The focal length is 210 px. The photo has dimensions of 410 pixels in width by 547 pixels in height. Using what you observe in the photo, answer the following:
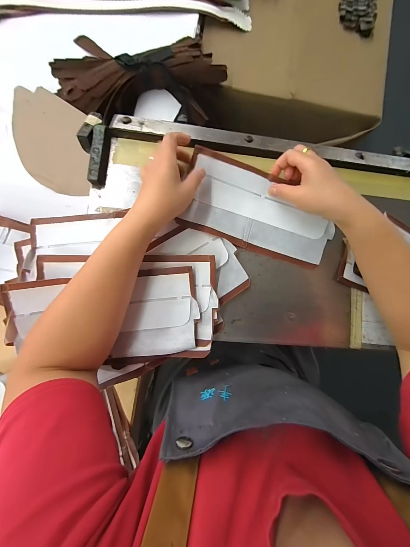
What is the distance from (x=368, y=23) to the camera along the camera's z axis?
50.4 centimetres

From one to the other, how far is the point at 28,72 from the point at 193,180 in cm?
47.9

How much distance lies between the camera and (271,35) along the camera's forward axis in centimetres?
49.5

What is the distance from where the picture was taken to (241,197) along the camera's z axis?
0.32 meters

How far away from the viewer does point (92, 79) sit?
0.41 meters

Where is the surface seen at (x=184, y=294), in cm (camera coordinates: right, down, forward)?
(-2.8, 2.8, 29.1)

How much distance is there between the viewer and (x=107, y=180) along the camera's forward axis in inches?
12.29

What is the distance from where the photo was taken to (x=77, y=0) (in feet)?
1.49

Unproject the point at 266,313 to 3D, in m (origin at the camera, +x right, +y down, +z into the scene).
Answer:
(0.094, 0.060, 0.325)

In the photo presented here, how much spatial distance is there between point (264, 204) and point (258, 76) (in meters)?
0.38

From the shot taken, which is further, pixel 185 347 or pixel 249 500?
pixel 185 347

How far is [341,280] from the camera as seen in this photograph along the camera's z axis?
1.058 ft

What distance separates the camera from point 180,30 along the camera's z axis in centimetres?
45.3

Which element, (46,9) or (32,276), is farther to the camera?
(46,9)

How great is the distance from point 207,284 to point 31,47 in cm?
60.8

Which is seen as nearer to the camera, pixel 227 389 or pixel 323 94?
pixel 227 389

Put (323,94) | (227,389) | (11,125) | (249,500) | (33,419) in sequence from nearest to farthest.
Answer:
(249,500) → (33,419) → (227,389) → (11,125) → (323,94)

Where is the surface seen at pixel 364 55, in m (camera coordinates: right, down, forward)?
(0.384, -0.524, 0.517)

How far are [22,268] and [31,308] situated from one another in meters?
0.06

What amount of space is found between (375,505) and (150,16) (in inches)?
31.86

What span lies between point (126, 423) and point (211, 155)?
489 mm

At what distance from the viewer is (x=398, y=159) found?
354mm

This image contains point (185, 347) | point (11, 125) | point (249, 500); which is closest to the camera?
point (249, 500)
